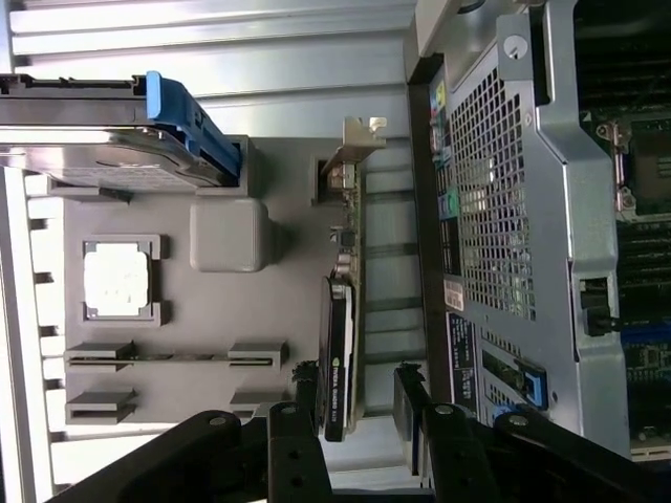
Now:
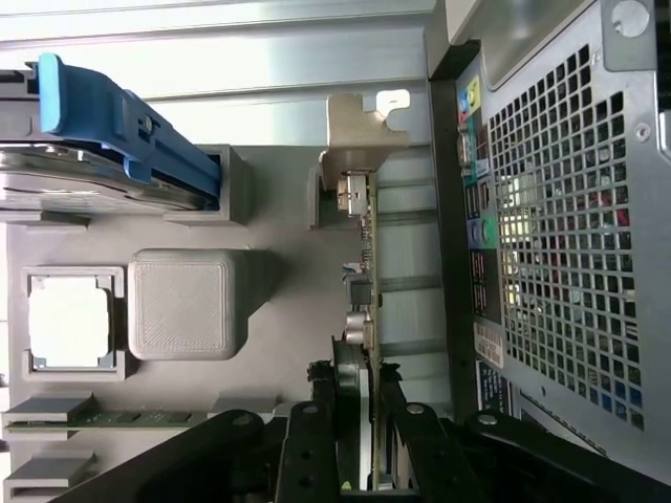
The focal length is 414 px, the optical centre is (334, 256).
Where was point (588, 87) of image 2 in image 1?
[503, 90]
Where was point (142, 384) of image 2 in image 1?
[173, 331]
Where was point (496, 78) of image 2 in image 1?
[455, 82]
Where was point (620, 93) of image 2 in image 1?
[517, 94]
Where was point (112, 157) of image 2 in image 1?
[179, 137]
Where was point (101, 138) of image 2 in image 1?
[177, 123]
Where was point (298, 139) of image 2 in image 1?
[299, 132]
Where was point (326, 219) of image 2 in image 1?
[322, 197]
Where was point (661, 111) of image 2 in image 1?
[536, 106]
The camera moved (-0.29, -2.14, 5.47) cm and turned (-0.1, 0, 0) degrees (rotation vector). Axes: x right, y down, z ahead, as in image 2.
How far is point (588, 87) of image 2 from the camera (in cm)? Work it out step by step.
Match in image 1: (503, 90)
Lens distortion: small
With the camera's turn undone = (503, 90) rotated by (0.1, 0, 0) degrees = (503, 89)
Disparity in x = 503 - 588 = -85 px
Pixels from centre = 503 - 334 = 169 px
Depth = (focal length * move right - pixels from centre * move ahead) / disparity = (414 * (-0.29) - 169 * 5.47) / (-85) = (-120.06 - 924.43) / (-85) = -1044.49 / (-85) = 12.3 cm
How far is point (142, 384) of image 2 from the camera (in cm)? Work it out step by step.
Match in image 1: (173, 331)
Lens distortion: small
With the camera's turn undone = (173, 331) rotated by (0.1, 0, 0) degrees = (173, 330)
Disparity in y = 330 - 384 = -54 px
Pixels from centre = 330 - 256 = 74 px
Depth = (focal length * move down - pixels from centre * move ahead) / disparity = (414 * (-2.14) - 74 * 5.47) / (-54) = (-885.96 - 404.78) / (-54) = -1290.74 / (-54) = 23.9 cm
